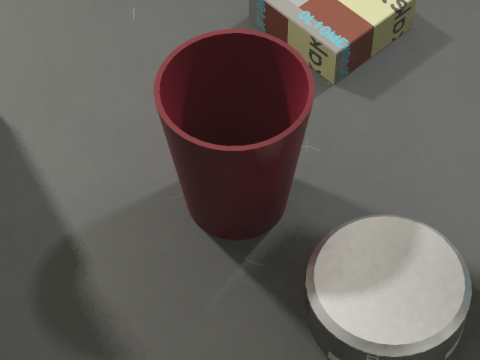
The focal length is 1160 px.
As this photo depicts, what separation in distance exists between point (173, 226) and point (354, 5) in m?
0.184

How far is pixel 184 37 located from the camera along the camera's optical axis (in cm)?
74.4

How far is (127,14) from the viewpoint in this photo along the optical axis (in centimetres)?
75.7

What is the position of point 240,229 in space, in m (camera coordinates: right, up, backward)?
(0.000, -0.027, -0.640)

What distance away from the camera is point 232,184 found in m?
0.595

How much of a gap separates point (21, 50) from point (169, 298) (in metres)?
0.209

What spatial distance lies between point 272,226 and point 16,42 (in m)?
0.217

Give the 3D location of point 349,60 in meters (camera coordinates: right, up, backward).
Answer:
(0.067, 0.073, -0.712)

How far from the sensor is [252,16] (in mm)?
746

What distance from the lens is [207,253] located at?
25.44 inches

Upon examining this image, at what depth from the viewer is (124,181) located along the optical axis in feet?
2.219

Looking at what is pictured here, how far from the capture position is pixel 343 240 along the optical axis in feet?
1.995

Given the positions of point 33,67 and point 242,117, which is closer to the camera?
point 242,117

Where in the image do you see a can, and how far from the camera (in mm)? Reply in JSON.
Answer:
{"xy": [386, 291], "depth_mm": 589}

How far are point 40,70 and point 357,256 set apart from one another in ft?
0.817

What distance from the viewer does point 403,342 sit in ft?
1.877

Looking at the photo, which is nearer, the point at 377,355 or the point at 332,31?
the point at 377,355

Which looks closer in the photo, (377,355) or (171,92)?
(377,355)
